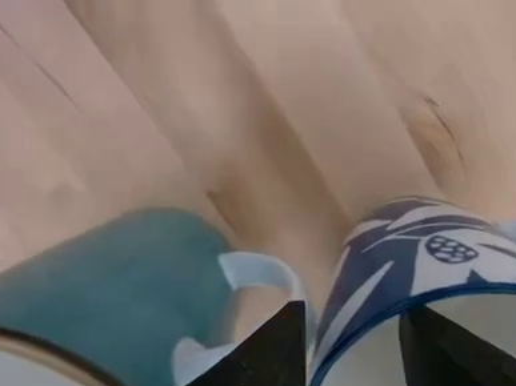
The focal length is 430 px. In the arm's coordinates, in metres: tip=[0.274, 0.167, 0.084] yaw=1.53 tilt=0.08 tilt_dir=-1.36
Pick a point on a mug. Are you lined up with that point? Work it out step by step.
Mug: at (431, 257)
Spot straight below the gripper: (358, 208)
Offset right in the image ≈ 0.016 m
Offset up in the image ≈ 0.015 m (as if seen from straight overhead; perspective puts the point's pixel below the landing spot)
Image right, in the arm's axes = (cos(yaw), sin(yaw)) = (cos(1.53), sin(1.53)) = (0.041, 0.999)
Image up, in the arm's axes = (-sin(yaw), cos(yaw)) = (-0.999, 0.041)
Move = offset right × image right + offset up × image up = 0.016 × (0.041, 0.999) + 0.015 × (-0.999, 0.041) = (-0.014, 0.017) m
Target = tip + move = (0.274, 0.167) + (-0.014, 0.017) = (0.260, 0.184) m
Distance to move = √((-0.014)² + 0.017²) = 0.022 m
Lined up (within 0.02 m)? 0.022 ≥ 0.02, so no
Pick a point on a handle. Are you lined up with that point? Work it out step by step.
Handle: at (250, 268)
Spot straight below the gripper: (358, 208)
Offset right in the image ≈ -0.044 m
Offset up in the image ≈ -0.018 m
Image right, in the arm's axes = (cos(yaw), sin(yaw)) = (cos(1.53), sin(1.53)) = (0.041, 0.999)
Image up, in the arm's axes = (-sin(yaw), cos(yaw)) = (-0.999, 0.041)
Move = offset right × image right + offset up × image up = -0.044 × (0.041, 0.999) + (-0.018) × (-0.999, 0.041) = (0.016, -0.045) m
Target = tip + move = (0.274, 0.167) + (0.016, -0.045) = (0.290, 0.122) m
Distance to move = √(0.016² + (-0.045)²) = 0.048 m
Lined up (within 0.02 m)? 0.048 ≥ 0.02, so no
